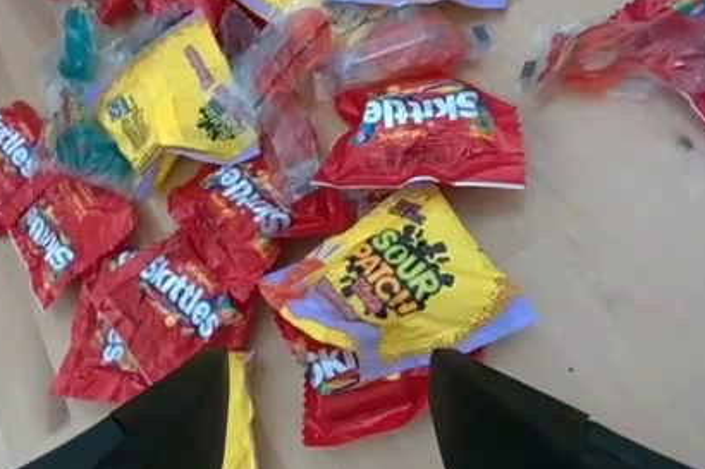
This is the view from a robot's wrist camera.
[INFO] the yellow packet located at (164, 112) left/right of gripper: left
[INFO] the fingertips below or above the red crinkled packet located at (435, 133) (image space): below
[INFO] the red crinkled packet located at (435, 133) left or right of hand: right
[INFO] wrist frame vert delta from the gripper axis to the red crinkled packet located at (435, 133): up by 0.028 m
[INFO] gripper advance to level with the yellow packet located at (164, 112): 0.186 m
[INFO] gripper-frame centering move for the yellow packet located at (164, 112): left by 0.066 m, then up by 0.032 m
